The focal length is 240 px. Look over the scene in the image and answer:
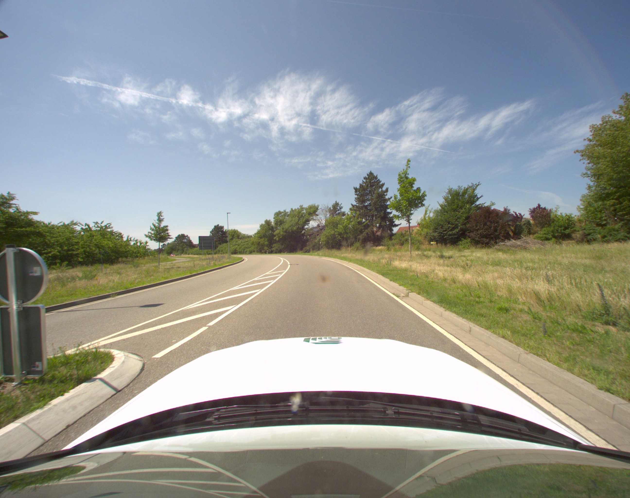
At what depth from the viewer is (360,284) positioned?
9135 mm

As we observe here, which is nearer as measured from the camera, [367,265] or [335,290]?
[335,290]

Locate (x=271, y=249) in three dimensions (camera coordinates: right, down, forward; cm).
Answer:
(-1297, 51, 6316)

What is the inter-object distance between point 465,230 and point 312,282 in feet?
93.0

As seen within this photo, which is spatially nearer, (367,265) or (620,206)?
(367,265)

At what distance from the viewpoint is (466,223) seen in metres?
30.2

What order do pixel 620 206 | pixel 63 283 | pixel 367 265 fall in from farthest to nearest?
pixel 620 206, pixel 367 265, pixel 63 283

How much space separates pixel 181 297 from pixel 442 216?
107ft

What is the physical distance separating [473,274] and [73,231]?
48.9 meters

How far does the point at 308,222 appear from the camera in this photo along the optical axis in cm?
5875

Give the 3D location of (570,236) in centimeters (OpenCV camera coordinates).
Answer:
(2560, -115, 2400)

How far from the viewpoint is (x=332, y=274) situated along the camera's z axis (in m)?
12.4

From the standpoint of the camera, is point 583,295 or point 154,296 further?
point 154,296

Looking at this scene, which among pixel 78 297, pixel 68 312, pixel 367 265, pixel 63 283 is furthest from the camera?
pixel 367 265

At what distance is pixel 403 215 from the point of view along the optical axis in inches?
701

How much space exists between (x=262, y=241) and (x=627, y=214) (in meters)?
61.6

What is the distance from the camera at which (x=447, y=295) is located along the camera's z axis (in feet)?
19.7

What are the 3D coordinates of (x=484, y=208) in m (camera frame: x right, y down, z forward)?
(18.67, -4.34, 26.66)

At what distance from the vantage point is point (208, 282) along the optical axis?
11.5 metres

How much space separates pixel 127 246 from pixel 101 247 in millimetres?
2986

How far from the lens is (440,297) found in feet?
19.1

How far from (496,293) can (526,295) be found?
2.24ft

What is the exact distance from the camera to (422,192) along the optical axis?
18.6 meters
